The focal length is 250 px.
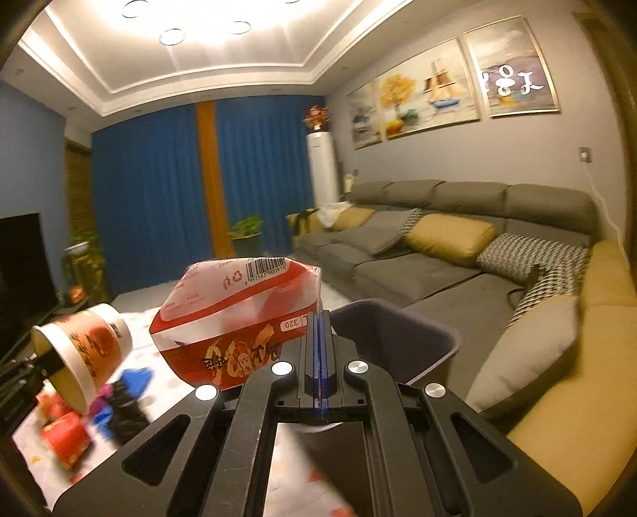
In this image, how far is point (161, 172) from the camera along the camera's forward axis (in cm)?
266.0

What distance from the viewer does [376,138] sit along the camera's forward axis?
101.75 inches

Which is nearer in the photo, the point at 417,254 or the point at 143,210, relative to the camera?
the point at 417,254

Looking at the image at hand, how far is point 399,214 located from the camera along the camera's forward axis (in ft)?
6.519

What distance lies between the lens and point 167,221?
2.824 m

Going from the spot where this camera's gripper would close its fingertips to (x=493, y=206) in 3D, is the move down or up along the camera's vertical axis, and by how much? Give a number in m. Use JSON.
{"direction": "up", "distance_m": 0.393}

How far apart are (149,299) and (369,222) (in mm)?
2631

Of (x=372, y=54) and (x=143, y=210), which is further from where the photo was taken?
(x=143, y=210)

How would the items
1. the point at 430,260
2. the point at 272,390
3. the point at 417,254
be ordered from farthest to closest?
1. the point at 417,254
2. the point at 430,260
3. the point at 272,390

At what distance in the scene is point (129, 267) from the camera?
8.744ft

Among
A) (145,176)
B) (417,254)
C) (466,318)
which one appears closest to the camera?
(466,318)

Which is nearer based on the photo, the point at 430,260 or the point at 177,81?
the point at 430,260

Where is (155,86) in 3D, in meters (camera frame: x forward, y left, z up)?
(2.014, 2.050, 2.197)

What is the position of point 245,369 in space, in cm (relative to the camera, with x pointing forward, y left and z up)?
(14.4, 4.6, -7.1)

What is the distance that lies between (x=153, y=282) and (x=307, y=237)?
88.19 inches

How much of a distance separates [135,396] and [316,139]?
11.353 feet

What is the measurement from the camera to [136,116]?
231.3 centimetres

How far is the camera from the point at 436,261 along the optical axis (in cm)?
149.6

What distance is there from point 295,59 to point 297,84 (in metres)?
0.403

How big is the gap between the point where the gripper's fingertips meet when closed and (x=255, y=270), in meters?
0.054

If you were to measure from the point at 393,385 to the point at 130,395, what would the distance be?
43.6 centimetres

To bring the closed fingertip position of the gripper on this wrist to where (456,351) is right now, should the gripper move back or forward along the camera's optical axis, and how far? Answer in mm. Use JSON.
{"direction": "forward", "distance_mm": 114}

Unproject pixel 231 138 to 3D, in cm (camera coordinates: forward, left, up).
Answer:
(296.1, 118.3, 167.2)

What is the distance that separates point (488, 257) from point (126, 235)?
3.853m

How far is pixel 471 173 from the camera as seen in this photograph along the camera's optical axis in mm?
1593

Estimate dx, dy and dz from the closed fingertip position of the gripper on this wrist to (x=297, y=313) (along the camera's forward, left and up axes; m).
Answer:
(0.007, 0.012, 0.006)

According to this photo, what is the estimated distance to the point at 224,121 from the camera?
2867 mm
